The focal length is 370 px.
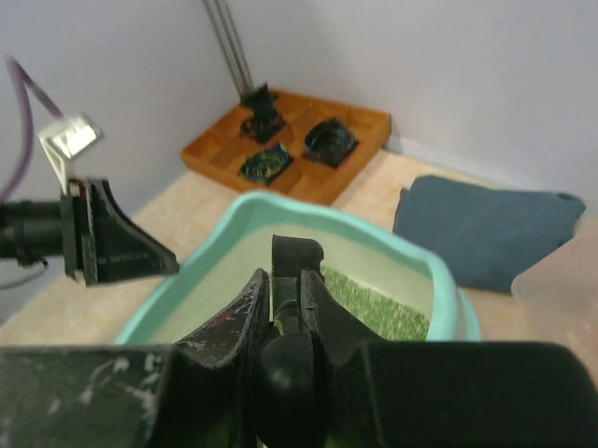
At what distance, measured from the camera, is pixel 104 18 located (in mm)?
618

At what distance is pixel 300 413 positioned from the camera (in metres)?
0.074

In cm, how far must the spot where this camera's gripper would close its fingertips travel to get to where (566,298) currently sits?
21.1

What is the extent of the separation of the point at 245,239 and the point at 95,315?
0.975 feet

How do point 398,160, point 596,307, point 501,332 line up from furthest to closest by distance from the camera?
point 398,160 → point 501,332 → point 596,307

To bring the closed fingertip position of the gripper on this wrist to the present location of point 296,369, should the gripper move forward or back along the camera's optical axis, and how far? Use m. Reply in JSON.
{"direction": "back", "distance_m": 0.071}

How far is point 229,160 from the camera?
0.749 meters

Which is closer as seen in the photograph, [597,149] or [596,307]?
[596,307]

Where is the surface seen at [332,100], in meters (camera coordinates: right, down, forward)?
(0.069, -0.262, 0.754)

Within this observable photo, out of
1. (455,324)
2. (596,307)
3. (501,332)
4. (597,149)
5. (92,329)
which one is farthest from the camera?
(92,329)

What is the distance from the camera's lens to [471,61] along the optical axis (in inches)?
20.02

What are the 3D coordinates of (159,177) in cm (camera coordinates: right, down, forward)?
(-30.3, -10.7, 79.3)

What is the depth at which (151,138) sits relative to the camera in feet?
2.520

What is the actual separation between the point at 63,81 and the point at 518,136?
73.3 centimetres

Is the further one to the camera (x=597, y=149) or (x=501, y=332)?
(x=597, y=149)

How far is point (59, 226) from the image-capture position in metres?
0.328

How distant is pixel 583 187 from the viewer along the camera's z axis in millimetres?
523

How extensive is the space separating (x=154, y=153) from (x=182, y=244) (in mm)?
254

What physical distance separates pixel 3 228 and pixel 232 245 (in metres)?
0.242

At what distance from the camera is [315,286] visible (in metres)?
0.122

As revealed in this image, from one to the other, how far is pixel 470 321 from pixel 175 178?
2.096 feet

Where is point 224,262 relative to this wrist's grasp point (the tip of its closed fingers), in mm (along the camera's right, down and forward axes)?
(-96, 28, 343)

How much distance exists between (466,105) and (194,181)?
0.524 meters

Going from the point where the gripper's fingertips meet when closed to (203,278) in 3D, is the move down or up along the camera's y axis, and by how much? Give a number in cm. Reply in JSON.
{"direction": "down", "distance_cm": 4.6}

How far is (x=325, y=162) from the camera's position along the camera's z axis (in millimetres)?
627

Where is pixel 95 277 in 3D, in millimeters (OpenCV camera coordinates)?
(-188, 47, 337)
